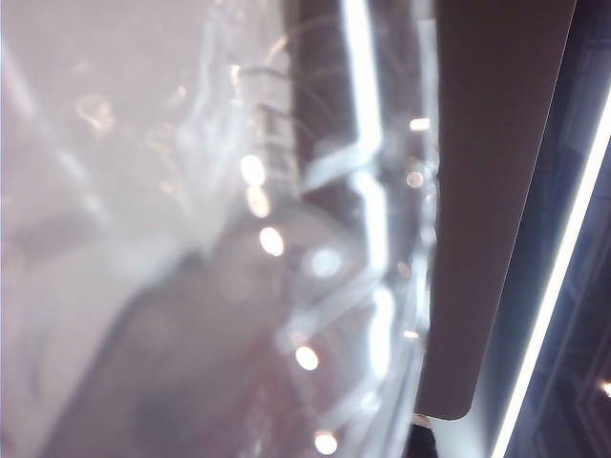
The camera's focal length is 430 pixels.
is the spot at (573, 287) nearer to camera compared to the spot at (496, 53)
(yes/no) no
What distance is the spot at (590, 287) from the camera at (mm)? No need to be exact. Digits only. 3418
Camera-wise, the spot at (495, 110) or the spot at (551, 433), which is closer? spot at (495, 110)
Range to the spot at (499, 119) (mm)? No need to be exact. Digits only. 466
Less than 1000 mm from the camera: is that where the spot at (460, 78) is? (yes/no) yes
